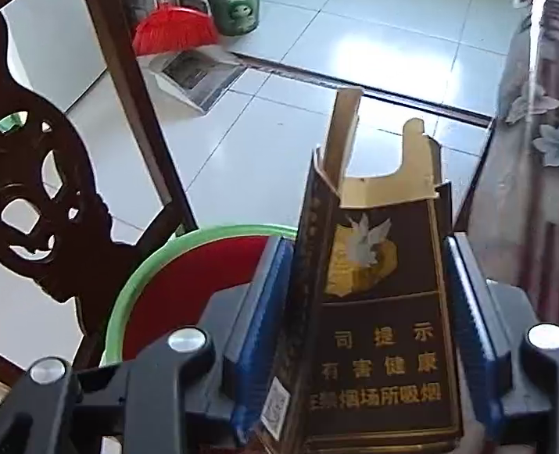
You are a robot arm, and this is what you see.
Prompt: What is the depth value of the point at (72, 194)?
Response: approximately 19.6 inches

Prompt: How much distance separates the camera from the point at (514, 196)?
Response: approximately 13.6 inches

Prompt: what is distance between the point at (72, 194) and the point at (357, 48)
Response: approximately 56.3 inches

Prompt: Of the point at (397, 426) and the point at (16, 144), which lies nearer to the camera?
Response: the point at (397, 426)

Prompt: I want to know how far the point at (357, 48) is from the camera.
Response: approximately 65.9 inches

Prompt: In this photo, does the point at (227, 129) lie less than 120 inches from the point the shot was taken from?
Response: yep

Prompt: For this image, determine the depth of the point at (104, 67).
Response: approximately 63.9 inches

